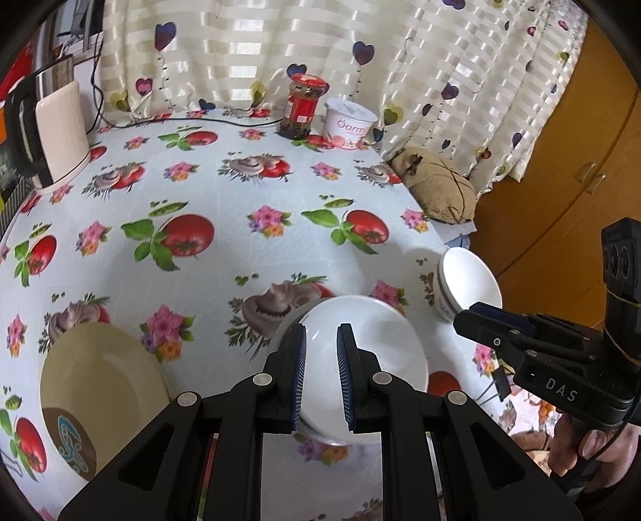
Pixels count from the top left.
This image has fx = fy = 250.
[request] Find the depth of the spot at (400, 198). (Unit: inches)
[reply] approx. 16.7 in
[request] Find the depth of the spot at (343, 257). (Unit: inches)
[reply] approx. 12.0 in
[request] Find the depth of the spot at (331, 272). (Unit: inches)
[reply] approx. 11.3 in
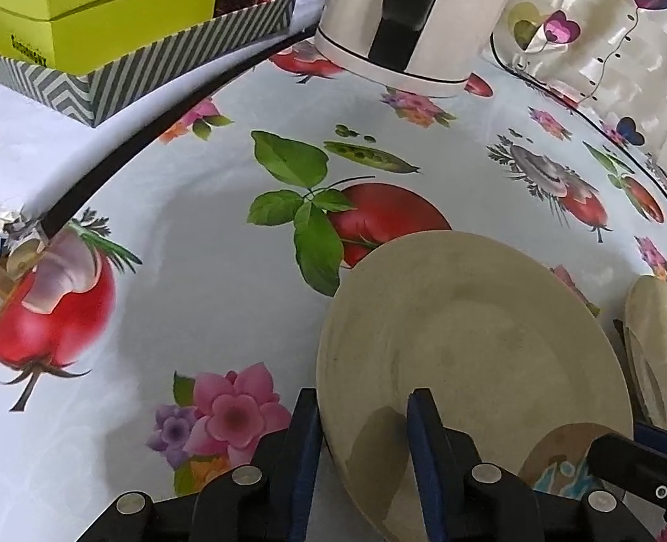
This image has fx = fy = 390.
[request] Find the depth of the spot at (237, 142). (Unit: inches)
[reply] approx. 7.9 in
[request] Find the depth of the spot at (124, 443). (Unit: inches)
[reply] approx. 4.3 in
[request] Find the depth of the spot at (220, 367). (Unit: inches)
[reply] approx. 5.3 in
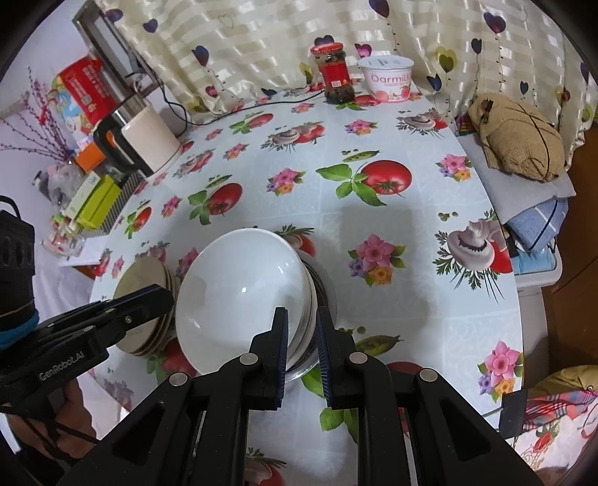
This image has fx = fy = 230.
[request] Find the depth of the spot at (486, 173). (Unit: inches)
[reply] approx. 15.3 in
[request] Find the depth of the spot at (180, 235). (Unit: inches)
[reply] approx. 13.5 in
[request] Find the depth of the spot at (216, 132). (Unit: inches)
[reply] approx. 20.6 in
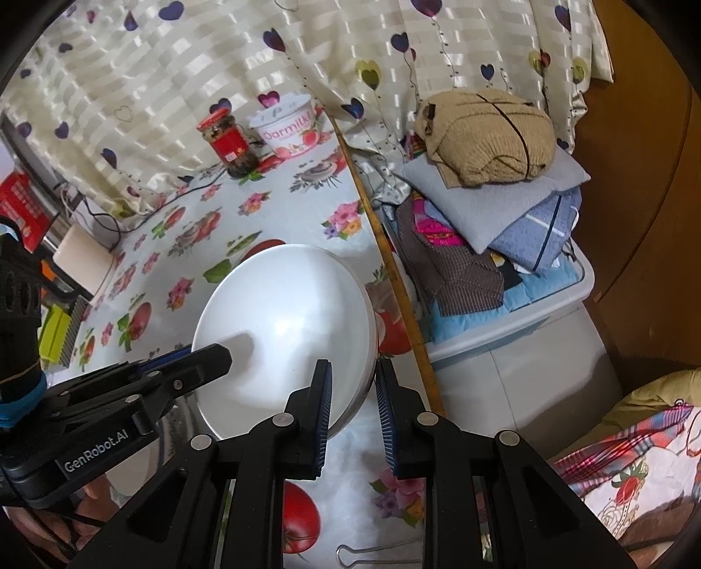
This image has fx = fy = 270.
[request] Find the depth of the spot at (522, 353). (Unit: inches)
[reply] approx. 29.6 in
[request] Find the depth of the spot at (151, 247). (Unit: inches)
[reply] approx. 17.4 in
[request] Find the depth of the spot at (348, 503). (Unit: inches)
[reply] approx. 5.8 in
